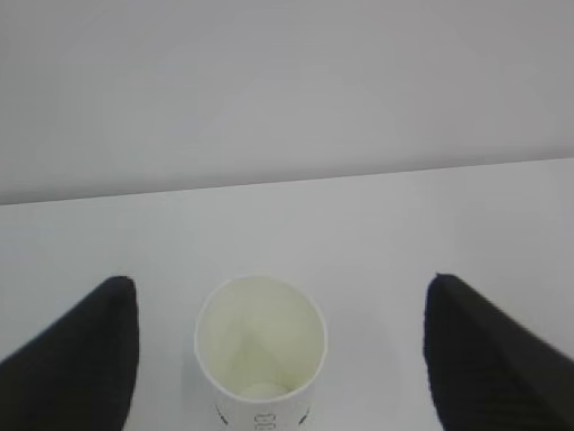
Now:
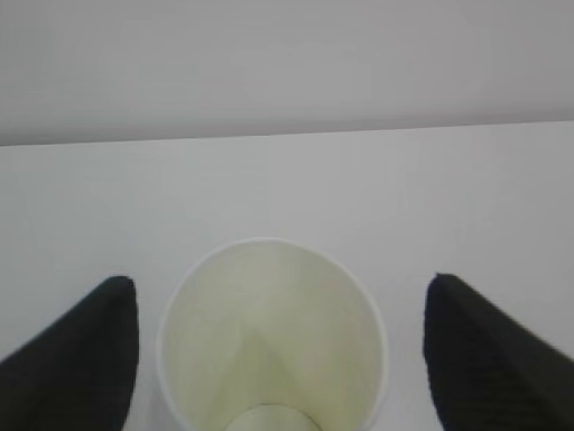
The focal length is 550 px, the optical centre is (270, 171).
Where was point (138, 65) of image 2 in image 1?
[153, 136]
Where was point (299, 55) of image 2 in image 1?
[275, 123]
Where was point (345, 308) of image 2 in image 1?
[306, 315]
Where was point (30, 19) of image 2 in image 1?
[74, 109]
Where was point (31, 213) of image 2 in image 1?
[79, 253]
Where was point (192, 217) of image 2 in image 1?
[200, 251]
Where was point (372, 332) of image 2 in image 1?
[321, 329]
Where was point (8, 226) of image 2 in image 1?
[63, 264]
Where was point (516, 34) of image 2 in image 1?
[437, 101]
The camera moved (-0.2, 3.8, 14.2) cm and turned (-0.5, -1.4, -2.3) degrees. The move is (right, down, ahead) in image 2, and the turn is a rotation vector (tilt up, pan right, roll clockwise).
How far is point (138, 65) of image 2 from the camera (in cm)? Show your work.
In image 1: (153, 136)
Lens distortion: small
Without the rotation = (153, 136) rotated by (0.5, 1.4, 2.3) degrees = (168, 127)
Parallax in y = 127 − 65 = 62 px
Pixels from centre = 127 − 171 = -44 px
Depth = (focal length × move down − pixels from centre × move ahead) / parallax = (550 × 3.8 − (-44) × 14.2) / 62 = (2090 − (-624.8)) / 62 = 2714.8 / 62 = 43.8 cm
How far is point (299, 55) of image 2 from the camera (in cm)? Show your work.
In image 1: (275, 123)
Lens distortion: small
Without the rotation = (275, 123) rotated by (0.5, 1.4, 2.3) degrees = (290, 119)
Parallax in y = 119 − 55 = 64 px
Pixels from centre = 119 − 171 = -52 px
Depth = (focal length × move down − pixels from centre × move ahead) / parallax = (550 × 3.8 − (-52) × 14.2) / 64 = (2090 − (-738.4)) / 64 = 2828.4 / 64 = 44.2 cm
